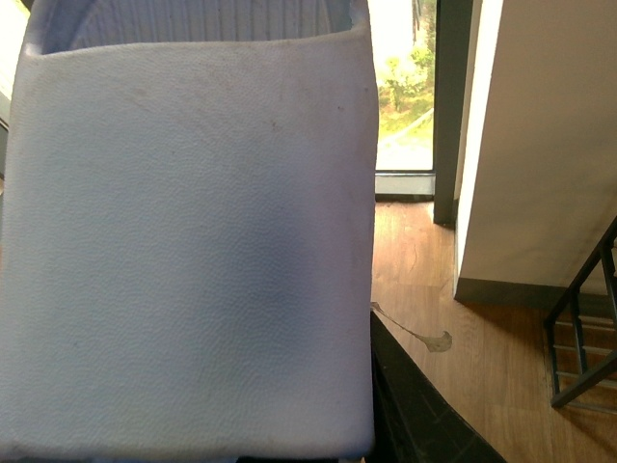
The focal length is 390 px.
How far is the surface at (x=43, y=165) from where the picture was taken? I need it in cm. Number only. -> 7
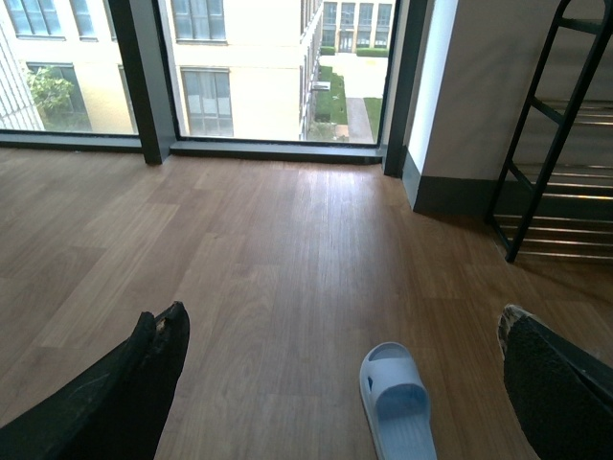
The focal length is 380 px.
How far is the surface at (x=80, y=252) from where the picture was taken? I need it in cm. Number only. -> 91
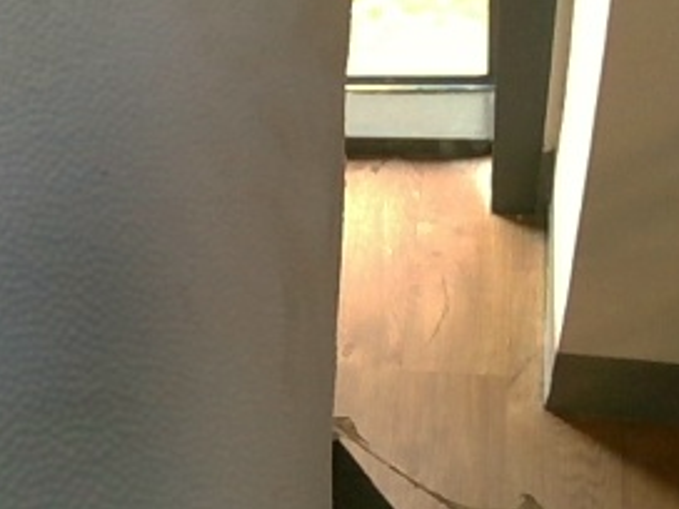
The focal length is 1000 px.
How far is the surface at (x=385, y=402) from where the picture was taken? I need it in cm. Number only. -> 92
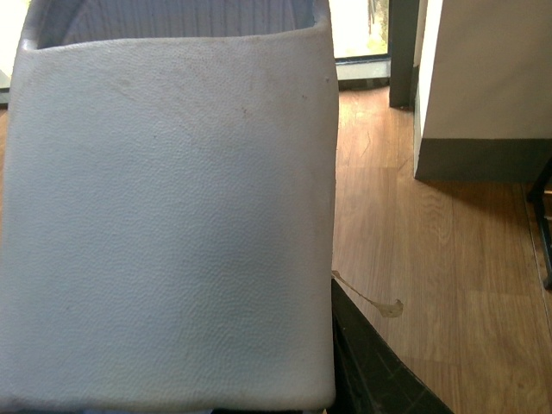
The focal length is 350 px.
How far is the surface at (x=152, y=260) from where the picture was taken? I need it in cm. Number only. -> 6
